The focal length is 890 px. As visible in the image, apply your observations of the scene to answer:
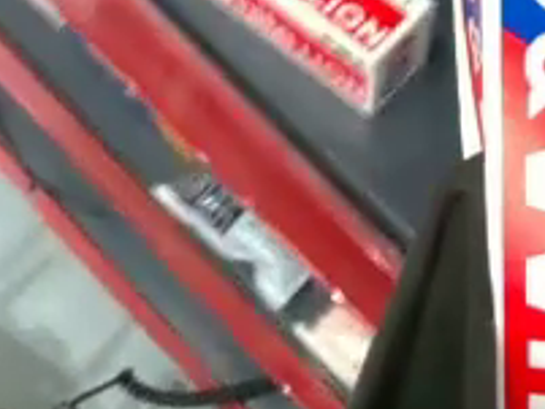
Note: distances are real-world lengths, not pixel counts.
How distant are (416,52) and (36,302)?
1.028 meters

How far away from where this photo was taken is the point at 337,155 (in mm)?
356

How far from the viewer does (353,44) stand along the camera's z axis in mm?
329

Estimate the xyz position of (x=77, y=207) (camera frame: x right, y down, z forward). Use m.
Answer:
(-0.228, 0.005, 1.161)

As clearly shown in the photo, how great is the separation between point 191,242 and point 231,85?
41.6cm

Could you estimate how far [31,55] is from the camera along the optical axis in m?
0.849

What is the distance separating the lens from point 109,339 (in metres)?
1.260

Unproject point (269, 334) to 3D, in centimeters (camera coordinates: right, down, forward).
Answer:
(0.0, 10.9, 75.6)

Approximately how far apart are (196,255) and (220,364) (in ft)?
1.261

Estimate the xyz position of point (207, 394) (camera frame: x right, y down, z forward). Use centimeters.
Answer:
(-7.7, 24.5, 118.0)

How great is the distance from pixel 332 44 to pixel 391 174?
56 millimetres

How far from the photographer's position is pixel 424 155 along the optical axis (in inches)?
13.90

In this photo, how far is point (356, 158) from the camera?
355mm

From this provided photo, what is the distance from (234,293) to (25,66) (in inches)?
10.80

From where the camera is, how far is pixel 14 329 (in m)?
1.288

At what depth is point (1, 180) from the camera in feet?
4.396

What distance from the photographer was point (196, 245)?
30.40 inches

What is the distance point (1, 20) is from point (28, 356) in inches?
21.94
